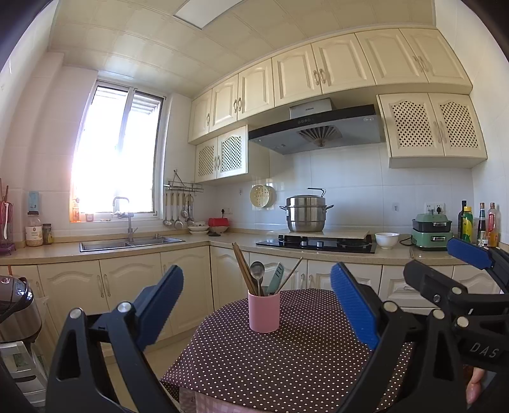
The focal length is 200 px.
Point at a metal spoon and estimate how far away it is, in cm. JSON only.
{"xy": [179, 225], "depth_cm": 185.8}
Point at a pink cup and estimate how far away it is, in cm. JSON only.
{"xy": [264, 308], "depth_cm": 43.2}
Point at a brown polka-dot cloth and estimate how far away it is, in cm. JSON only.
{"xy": [301, 367], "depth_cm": 29.0}
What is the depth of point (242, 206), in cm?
205.2
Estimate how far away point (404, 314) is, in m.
0.058
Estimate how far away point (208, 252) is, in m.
1.483
